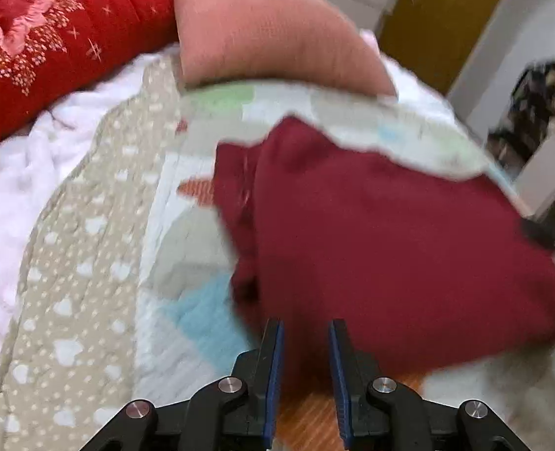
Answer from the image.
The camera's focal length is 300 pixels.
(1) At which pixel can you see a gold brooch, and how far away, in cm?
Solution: The camera can't see the gold brooch from here.
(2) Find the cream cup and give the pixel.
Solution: I don't see a cream cup.
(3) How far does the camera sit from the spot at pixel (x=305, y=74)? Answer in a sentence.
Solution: The distance between the camera and the spot at pixel (x=305, y=74) comes out to 44.5 centimeters.
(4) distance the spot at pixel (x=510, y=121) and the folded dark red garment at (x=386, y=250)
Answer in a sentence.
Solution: The direct distance between the spot at pixel (x=510, y=121) and the folded dark red garment at (x=386, y=250) works out to 232.6 centimeters.
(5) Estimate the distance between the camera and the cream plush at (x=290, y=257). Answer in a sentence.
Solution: I'd need a view that shows the cream plush, and this one doesn't.
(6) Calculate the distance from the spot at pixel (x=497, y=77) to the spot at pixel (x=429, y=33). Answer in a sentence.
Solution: Measured in 3D, the distance from the spot at pixel (x=497, y=77) to the spot at pixel (x=429, y=33) is 75.3 centimeters.
